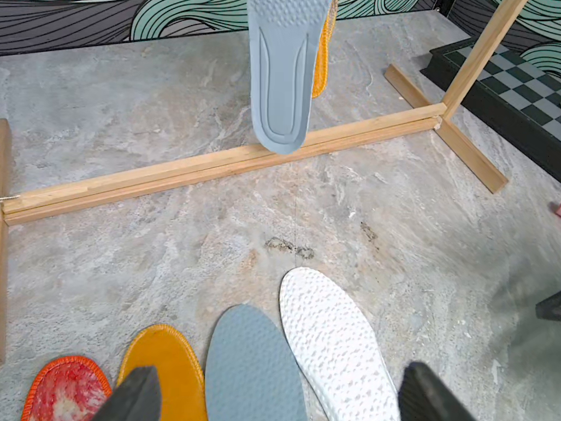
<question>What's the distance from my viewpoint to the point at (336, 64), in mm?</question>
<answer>651 mm</answer>
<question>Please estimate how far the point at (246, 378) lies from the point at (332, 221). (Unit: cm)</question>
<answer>19.1 cm</answer>
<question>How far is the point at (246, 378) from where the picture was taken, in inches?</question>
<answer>13.2 in</answer>
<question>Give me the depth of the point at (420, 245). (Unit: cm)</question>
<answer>44.9 cm</answer>
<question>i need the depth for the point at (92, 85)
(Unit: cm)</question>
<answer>51.9 cm</answer>
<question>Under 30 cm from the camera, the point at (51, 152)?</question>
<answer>No</answer>
